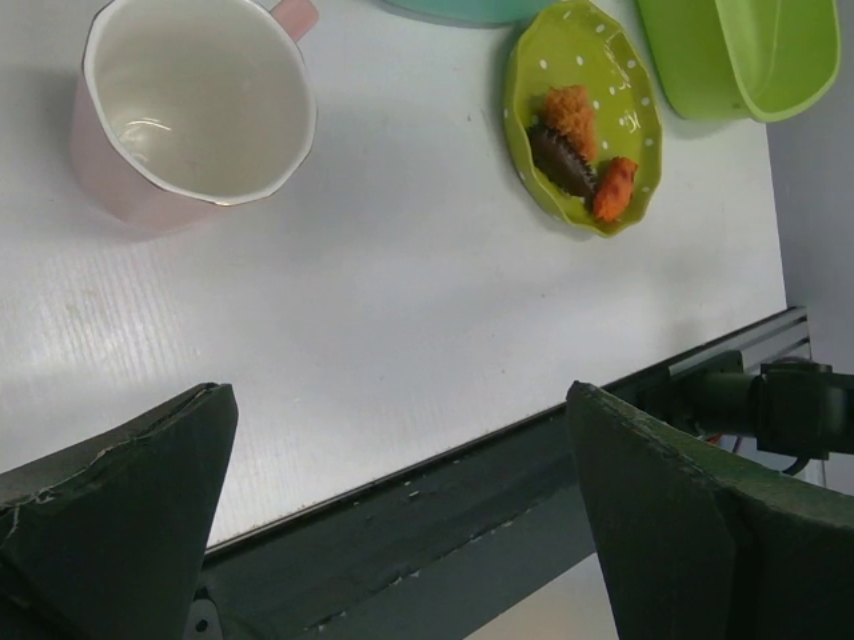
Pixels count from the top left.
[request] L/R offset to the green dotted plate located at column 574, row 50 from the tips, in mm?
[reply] right by 143 mm
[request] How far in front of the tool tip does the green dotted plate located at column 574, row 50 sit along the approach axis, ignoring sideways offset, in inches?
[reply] 16.2 in
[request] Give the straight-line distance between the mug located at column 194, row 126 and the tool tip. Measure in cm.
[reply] 21.2 cm
